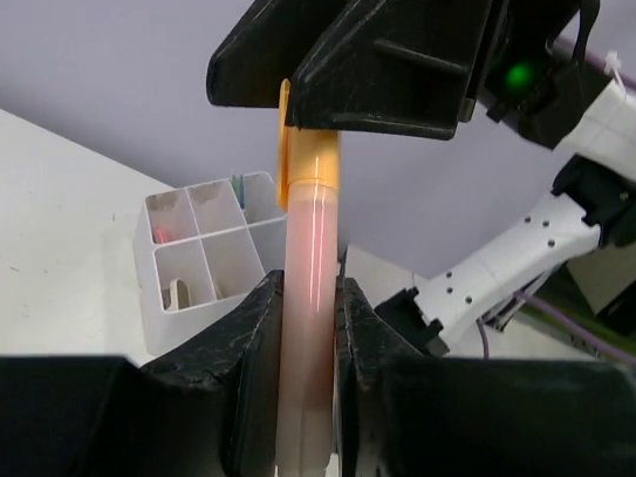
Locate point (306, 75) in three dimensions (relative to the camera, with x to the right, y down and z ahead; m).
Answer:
(-0.003, -0.039, 0.109)

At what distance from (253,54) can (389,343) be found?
0.089 m

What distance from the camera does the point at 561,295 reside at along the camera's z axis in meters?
2.845

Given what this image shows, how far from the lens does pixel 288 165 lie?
135mm

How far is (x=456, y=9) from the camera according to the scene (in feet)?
0.483

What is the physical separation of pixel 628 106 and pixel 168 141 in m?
0.627

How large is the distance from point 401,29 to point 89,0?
2.195ft

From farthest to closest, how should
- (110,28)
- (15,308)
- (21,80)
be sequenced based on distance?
(21,80) > (110,28) > (15,308)

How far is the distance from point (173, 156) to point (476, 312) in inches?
20.88

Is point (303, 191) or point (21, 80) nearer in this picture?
point (303, 191)

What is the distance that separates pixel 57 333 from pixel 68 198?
0.221m

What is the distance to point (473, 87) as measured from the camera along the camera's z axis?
0.174 metres

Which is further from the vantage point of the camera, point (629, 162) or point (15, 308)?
point (15, 308)

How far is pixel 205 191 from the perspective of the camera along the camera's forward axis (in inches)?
23.53

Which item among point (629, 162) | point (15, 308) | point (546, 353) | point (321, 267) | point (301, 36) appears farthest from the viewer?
point (546, 353)

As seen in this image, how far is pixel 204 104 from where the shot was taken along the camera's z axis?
704 millimetres

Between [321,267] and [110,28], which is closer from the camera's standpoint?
[321,267]

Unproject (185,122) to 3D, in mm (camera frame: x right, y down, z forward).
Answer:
(-207, -181, 722)

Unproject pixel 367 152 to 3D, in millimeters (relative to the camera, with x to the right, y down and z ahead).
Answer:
(77, -134, 720)

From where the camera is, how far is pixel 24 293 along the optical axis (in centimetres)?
47.8

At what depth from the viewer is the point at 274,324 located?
0.101m

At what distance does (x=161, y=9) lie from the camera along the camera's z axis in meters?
0.638

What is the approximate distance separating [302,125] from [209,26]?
613 mm
